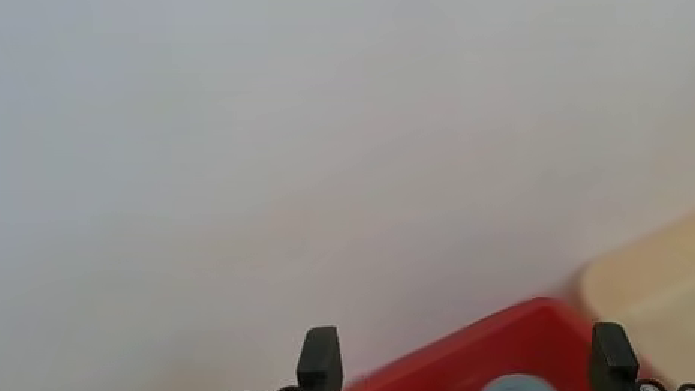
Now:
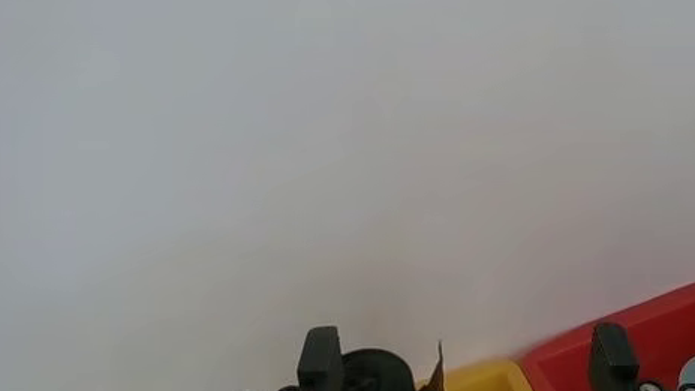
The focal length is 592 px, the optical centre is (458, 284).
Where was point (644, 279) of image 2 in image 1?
[448, 314]
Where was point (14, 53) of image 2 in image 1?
out of view
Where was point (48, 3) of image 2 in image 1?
out of view
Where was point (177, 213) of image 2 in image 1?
out of view
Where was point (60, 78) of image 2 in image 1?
out of view
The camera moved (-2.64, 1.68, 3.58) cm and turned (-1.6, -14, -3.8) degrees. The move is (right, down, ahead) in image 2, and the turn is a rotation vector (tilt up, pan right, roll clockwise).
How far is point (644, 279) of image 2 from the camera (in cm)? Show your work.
In image 1: (448, 314)
Lens distortion: small
Without the rotation = (448, 314) rotated by (1.6, 14, 3.8) degrees = (593, 302)
Disparity in x = 593 - 644 = -51 px
Pixels from centre = 593 - 458 = 135 px
Depth = (focal length × move right - pixels from centre × move ahead) / disparity = (592 × (-2.64) - 135 × 3.58) / (-51) = (-1562.88 - 483.3) / (-51) = -2046.18 / (-51) = 40.1 cm
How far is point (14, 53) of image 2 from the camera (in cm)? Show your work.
In image 1: out of view, so can't triangulate
Depth by eye ≈ 20.8 cm
